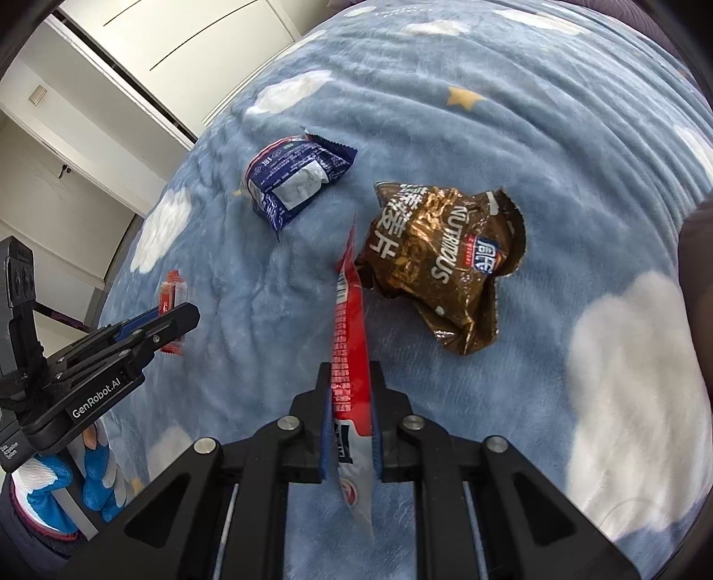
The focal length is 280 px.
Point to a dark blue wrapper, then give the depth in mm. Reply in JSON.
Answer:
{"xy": [297, 179], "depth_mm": 174}

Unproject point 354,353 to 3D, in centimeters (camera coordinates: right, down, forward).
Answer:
(0.3, 2.1, 10.4)

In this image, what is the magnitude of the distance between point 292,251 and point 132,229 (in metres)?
2.55

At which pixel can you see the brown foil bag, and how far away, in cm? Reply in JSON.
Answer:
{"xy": [446, 259], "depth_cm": 10.2}

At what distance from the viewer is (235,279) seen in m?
0.20

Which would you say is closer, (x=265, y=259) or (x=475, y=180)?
(x=475, y=180)

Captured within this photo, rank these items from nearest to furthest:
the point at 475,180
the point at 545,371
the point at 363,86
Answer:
1. the point at 545,371
2. the point at 475,180
3. the point at 363,86

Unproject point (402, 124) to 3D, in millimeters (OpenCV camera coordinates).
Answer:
(41, -131, 174)

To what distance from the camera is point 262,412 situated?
0.502 feet

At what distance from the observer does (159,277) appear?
276 mm

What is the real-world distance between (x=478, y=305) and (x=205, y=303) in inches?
7.89

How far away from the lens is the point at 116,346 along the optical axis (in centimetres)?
11.1

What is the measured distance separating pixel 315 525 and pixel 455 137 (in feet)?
0.84

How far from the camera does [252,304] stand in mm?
183

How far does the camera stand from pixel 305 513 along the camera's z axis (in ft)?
0.40

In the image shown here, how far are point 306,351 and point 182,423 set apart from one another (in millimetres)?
135

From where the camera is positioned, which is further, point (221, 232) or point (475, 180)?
point (221, 232)

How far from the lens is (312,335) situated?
154 mm

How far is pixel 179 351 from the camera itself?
0.17 metres
